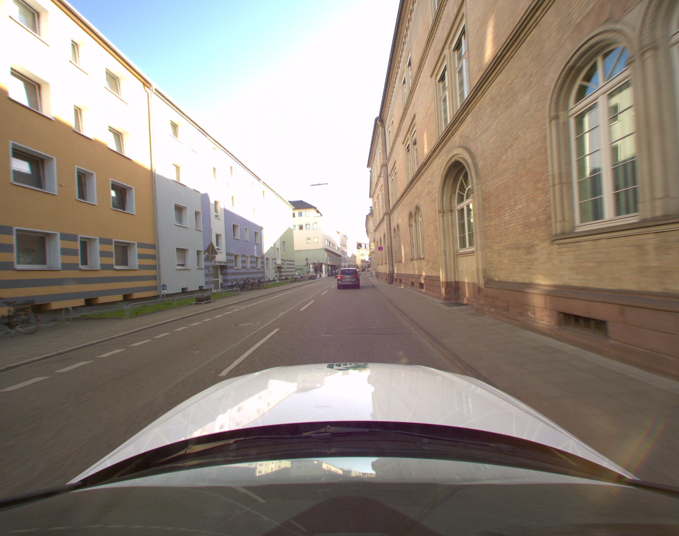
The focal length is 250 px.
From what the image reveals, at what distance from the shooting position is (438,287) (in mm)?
10413

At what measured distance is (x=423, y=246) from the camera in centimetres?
1239

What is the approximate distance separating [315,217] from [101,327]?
50241mm

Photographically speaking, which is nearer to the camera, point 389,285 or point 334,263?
point 389,285

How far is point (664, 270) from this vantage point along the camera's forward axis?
2.94m

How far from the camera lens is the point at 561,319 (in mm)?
4476

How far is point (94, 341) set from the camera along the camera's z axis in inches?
255

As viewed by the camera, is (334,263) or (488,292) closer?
(488,292)

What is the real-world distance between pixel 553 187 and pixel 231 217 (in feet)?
75.5

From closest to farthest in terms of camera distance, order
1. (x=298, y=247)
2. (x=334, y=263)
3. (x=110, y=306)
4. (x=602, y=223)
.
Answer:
(x=602, y=223)
(x=110, y=306)
(x=298, y=247)
(x=334, y=263)

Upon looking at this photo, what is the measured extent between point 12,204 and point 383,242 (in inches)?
853

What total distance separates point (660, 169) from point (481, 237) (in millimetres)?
3881

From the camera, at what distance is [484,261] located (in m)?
6.87

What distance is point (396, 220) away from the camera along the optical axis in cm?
1876

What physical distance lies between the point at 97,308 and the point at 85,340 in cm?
379

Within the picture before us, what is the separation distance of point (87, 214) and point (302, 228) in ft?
153

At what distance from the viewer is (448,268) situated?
9.74m

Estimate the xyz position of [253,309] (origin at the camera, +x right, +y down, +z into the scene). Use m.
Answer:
(-3.80, 1.78, 10.67)

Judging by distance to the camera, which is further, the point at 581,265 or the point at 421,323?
the point at 421,323

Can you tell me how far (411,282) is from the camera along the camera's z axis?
50.1ft

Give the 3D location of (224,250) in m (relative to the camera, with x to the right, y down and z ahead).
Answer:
(-9.97, -1.34, 21.19)

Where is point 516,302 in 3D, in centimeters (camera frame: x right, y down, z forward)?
(373, 78, 548)

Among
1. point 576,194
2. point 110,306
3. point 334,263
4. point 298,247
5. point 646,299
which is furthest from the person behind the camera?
point 334,263
